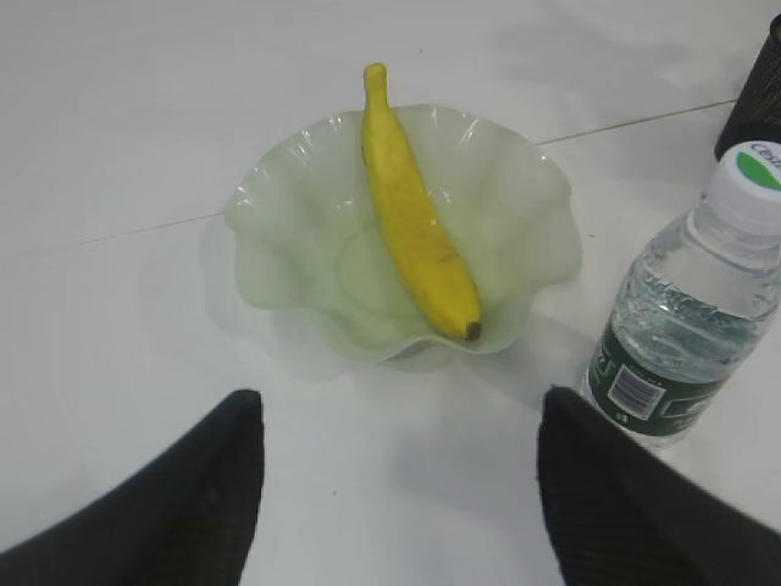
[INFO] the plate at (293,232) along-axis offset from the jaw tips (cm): 28.9
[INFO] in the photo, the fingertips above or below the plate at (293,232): below
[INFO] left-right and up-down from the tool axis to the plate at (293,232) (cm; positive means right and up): [-7.0, -4.8]
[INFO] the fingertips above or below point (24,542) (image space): above
